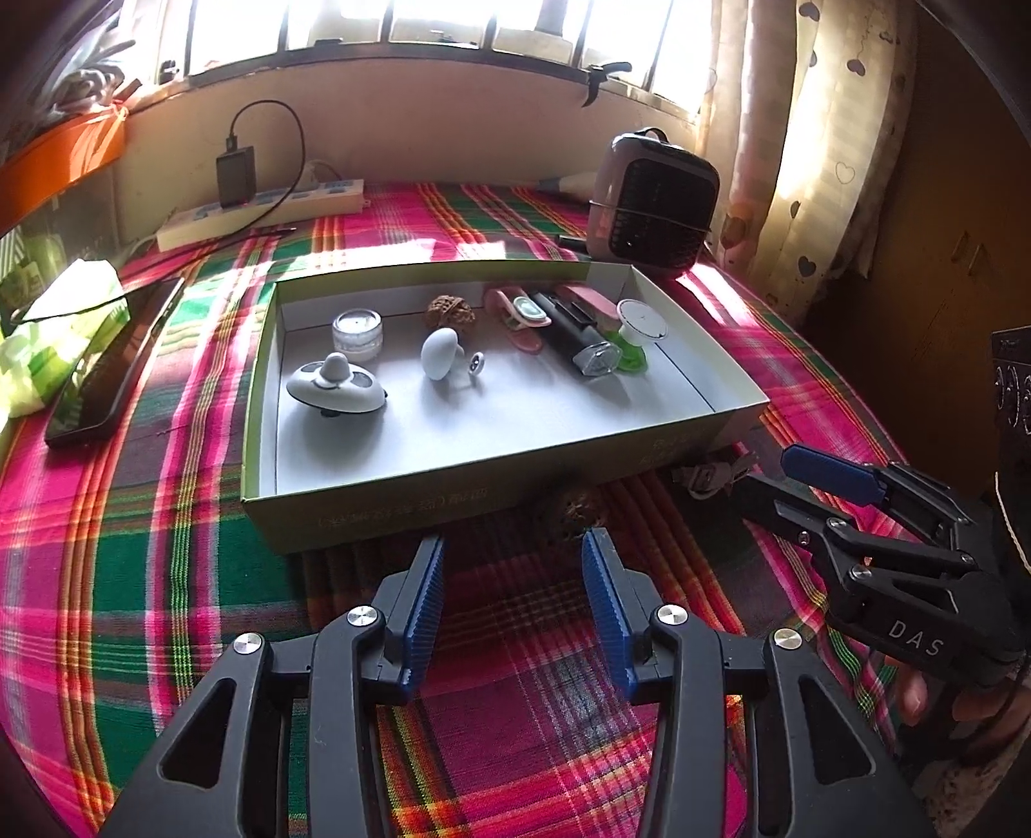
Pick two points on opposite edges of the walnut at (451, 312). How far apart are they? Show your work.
True size ≈ 2.6 cm
Edges: (426, 310), (474, 314)
Size in pixels = √((474 - 426)² + (314 - 310)²) = 48 px
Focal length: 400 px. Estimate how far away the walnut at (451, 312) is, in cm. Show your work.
Distance = focal length · true size / size in pixels = 400 · 2.6 / 48 = 21.7 cm
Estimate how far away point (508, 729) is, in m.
0.10
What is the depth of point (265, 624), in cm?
10.7
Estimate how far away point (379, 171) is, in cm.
42.8
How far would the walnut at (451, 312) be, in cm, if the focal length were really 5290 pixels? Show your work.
Distance = focal length · true size / size in pixels = 5290 · 2.6 / 48 = 286.5 cm
